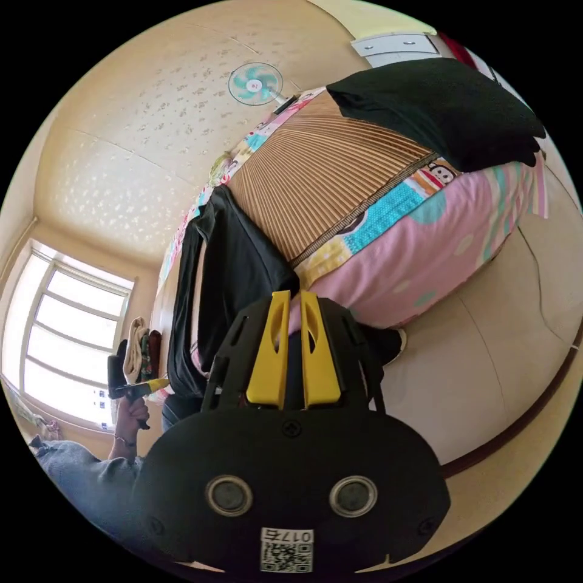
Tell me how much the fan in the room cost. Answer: Can't tell its price from the photo
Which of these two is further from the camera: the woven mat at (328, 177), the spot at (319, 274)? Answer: woven mat at (328, 177)
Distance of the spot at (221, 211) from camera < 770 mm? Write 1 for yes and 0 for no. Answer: 1
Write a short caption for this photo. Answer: Gripper facing a bed with dark clothes
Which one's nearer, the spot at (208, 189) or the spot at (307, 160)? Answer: spot at (307, 160)
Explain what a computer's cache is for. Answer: A cache keeps frequently used data close at hand so it can be accessed faster.
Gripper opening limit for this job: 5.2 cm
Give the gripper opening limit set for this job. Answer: 5.2 cm
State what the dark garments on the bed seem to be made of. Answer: Fabric
